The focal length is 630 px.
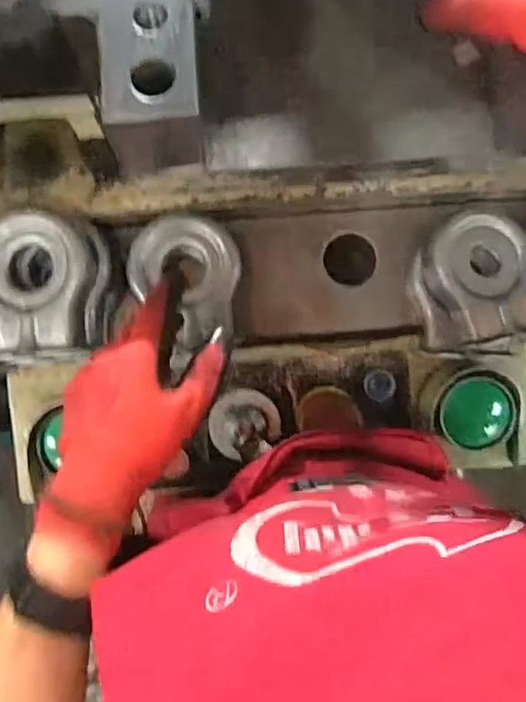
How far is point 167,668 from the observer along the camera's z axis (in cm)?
24.2

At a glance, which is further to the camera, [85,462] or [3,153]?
[3,153]

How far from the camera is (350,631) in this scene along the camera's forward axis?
0.243m

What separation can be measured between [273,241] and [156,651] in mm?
403

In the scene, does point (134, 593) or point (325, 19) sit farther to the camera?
point (325, 19)

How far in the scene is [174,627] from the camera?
0.258 m

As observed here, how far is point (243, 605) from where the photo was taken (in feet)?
0.858

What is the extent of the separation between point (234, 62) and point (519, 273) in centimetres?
30.2

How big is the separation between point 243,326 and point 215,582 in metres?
0.332

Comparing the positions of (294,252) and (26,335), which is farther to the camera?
(294,252)

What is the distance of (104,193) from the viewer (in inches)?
21.58

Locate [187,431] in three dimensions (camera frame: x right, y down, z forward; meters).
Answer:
(-0.045, 0.048, 0.380)

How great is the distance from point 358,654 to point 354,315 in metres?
0.389

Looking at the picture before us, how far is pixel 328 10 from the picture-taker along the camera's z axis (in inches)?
18.35

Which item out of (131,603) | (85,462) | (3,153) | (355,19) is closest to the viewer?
(131,603)

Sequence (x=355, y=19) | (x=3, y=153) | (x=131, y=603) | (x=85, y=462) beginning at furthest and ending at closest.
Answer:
(x=3, y=153) → (x=355, y=19) → (x=85, y=462) → (x=131, y=603)

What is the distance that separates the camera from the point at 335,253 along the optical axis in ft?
1.934

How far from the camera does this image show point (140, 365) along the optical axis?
37.8 cm

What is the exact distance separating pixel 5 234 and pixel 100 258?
78mm

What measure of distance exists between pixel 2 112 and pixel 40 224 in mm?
96

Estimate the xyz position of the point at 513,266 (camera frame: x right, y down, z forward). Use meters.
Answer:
(0.217, -0.075, 0.553)

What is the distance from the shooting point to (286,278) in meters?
0.590

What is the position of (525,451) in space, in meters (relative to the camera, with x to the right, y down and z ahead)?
(0.249, 0.094, 0.618)
